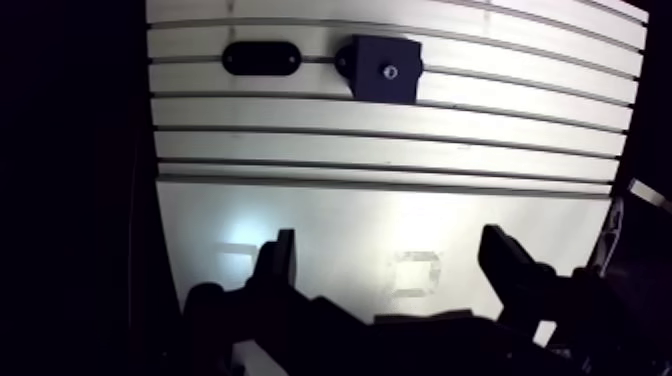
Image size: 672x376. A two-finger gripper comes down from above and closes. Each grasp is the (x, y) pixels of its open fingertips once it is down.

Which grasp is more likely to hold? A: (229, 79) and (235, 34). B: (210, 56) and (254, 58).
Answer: A

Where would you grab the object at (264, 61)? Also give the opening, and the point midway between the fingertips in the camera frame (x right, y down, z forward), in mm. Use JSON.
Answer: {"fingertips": [[258, 37], [259, 78]], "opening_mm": 56, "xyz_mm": [-83, -176, 479]}

